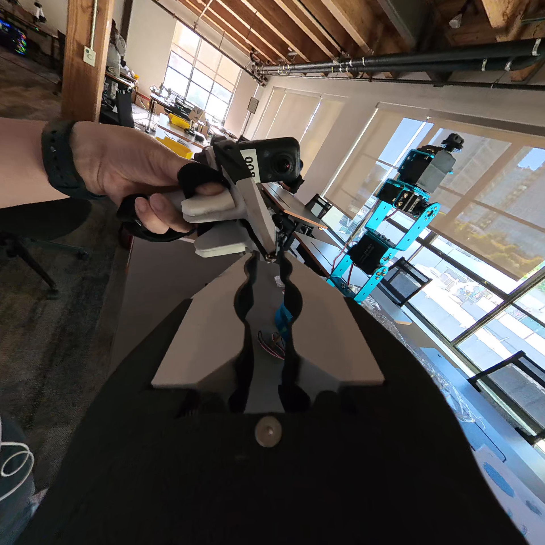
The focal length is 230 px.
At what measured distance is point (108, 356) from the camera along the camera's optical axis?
123.0cm

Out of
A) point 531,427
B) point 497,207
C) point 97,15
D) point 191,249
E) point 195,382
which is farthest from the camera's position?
point 497,207

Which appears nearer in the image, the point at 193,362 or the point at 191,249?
the point at 193,362

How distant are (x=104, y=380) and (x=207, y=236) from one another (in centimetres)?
135.2

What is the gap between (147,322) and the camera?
1.001 ft

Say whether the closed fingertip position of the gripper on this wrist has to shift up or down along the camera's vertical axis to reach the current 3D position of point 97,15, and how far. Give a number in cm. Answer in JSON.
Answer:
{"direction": "up", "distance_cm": 235.3}

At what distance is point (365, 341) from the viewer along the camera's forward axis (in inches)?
2.99

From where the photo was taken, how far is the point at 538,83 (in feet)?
8.33

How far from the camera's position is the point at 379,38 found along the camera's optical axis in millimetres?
3626

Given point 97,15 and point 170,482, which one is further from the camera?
point 97,15

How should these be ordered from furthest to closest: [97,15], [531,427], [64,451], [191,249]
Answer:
[97,15], [531,427], [64,451], [191,249]

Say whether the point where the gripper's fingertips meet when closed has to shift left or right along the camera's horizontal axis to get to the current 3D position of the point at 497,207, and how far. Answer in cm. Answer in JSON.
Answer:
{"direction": "right", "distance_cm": 279.8}

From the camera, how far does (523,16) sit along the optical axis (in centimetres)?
215.2

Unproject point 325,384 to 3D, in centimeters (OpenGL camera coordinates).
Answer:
(1.5, -3.2, -6.6)

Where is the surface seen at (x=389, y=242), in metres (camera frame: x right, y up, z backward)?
(0.151, 0.039, -0.295)

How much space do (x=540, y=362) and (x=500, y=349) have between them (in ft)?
1.00

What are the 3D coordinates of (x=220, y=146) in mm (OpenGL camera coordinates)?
(-43, 105, -190)

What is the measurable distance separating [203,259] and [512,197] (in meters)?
3.87

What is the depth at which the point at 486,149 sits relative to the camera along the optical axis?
3.00 m

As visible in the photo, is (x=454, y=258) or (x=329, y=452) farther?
(x=454, y=258)

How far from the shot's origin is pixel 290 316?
339mm

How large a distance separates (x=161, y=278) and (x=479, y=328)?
3.72 metres

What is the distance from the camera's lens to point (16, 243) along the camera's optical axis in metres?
1.22

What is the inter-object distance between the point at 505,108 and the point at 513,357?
2.94 meters

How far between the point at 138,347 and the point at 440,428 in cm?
8.6

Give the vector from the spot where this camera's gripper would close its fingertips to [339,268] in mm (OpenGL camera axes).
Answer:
(104, -8, -197)

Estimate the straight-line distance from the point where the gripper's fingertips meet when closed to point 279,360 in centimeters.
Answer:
26.4
